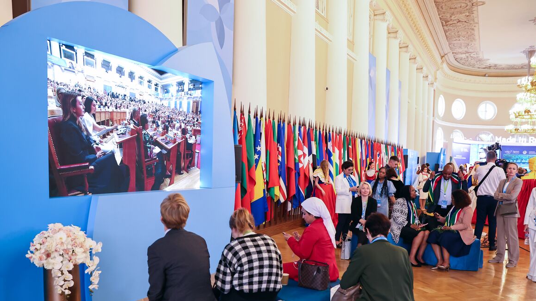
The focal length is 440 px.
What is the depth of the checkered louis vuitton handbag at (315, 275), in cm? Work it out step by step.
Opposite edges: (298, 275), (329, 275)
Actual size: about 27.1 cm
Apparent size = 329 - 298 = 31 px
Depth = focal length * actual size / apparent size = 440 * 27.1 / 31 = 384.6 cm
